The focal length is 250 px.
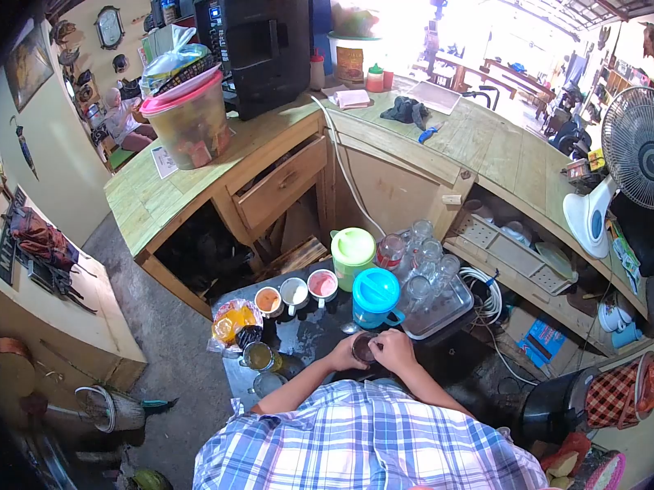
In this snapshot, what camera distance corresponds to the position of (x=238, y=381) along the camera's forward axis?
63.6 cm

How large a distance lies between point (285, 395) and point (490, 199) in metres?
0.969

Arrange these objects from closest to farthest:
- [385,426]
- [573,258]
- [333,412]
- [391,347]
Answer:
1. [385,426]
2. [333,412]
3. [391,347]
4. [573,258]

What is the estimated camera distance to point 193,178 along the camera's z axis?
65.1 centimetres

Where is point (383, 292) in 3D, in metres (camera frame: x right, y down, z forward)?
(0.127, 0.109, 0.557)

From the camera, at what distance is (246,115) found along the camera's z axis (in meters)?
0.787

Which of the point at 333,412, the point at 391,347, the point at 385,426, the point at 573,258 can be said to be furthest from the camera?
the point at 573,258

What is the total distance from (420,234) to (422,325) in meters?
0.283

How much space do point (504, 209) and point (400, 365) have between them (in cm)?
78.6

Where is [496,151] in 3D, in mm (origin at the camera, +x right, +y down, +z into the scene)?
(586, -330, 692)

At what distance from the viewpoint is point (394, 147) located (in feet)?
2.534

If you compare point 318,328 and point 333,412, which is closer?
point 333,412

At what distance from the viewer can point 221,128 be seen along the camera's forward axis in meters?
0.654

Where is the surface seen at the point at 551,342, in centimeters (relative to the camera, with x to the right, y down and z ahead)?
(128.0, 58.6, 93.7)

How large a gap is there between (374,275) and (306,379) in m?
0.285

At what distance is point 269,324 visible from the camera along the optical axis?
0.707 metres

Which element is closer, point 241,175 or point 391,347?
point 391,347

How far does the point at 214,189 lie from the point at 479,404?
5.973 feet

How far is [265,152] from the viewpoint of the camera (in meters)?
0.739

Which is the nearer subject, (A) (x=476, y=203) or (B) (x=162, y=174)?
(B) (x=162, y=174)

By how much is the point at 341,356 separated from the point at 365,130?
2.334 feet

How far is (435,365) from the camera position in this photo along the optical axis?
1344 millimetres

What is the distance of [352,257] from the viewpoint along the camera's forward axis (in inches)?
23.95
